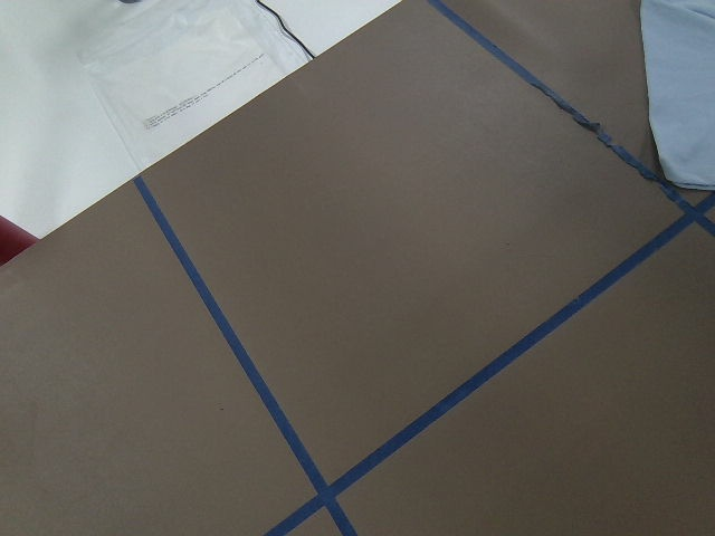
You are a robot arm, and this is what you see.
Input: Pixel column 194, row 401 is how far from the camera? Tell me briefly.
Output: From the lens, pixel column 194, row 401 is about 18.7 inches away.
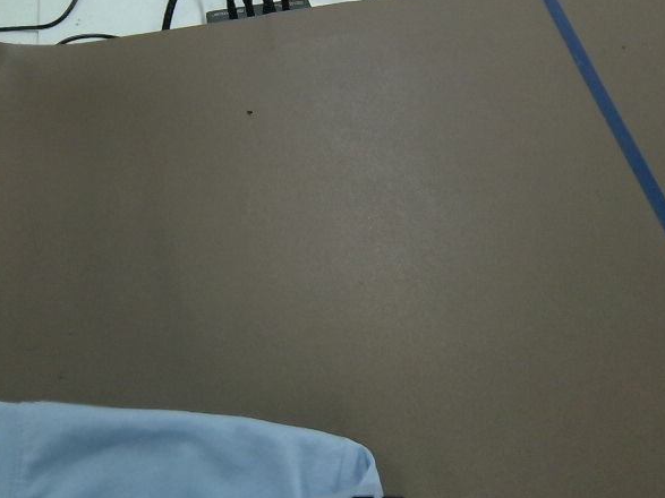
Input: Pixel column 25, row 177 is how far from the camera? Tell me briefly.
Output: From the lens, pixel column 25, row 177 is about 11.6 inches away.
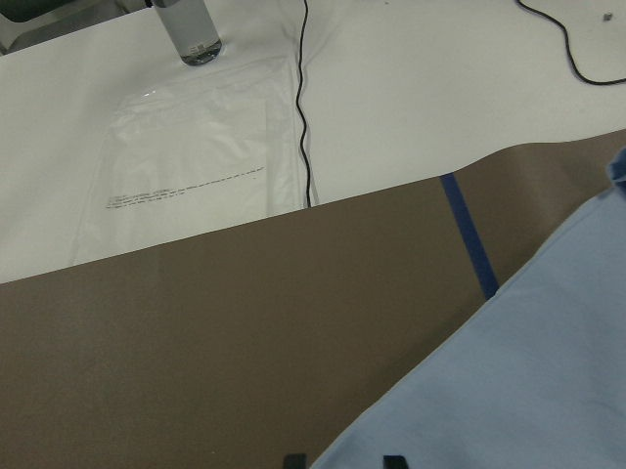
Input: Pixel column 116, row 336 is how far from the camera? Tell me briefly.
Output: From the lens, pixel column 116, row 336 is about 13.0 inches away.
